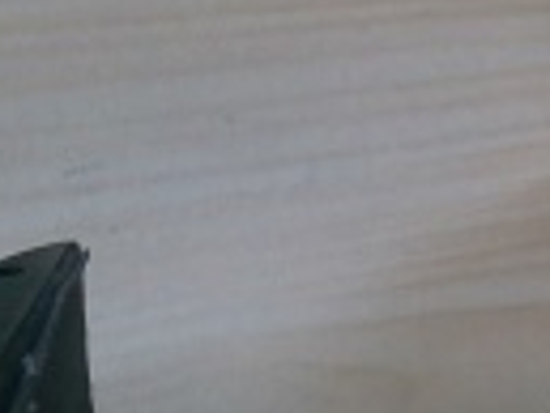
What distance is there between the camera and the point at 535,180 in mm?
185

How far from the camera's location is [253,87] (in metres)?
0.171

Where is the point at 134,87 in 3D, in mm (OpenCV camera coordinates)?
(-25, -21, 163)

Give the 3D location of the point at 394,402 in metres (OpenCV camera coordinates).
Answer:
(0.021, 0.034, 0.161)

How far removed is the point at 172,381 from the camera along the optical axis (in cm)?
14.9

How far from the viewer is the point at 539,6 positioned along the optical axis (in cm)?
20.0

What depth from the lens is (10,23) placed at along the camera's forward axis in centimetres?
15.9

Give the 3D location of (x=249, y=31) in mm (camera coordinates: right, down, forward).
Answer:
(-5, -32, 174)

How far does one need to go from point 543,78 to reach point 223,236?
7.9 cm

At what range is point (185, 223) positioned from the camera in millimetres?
158

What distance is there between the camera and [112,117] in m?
0.160

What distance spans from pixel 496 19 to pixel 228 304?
0.283 ft

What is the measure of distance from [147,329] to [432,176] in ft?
0.208

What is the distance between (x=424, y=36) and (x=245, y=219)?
0.184 feet

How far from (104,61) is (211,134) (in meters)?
0.022

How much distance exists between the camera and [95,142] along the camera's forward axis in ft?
0.516

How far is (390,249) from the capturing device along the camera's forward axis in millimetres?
170
